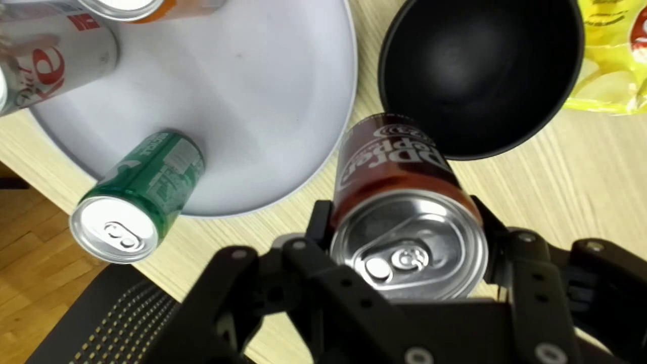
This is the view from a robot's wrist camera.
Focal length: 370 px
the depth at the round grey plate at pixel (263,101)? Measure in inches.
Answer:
11.8 inches.
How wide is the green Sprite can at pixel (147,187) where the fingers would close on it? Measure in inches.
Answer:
2.2 inches.
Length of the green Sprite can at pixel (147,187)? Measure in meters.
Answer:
0.111 meters.
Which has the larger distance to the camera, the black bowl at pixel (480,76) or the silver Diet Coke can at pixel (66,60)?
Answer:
The black bowl.
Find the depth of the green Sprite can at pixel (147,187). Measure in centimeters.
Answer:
24.3 centimeters.
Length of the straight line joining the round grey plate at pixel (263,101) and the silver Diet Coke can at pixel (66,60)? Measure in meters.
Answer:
0.131 meters.
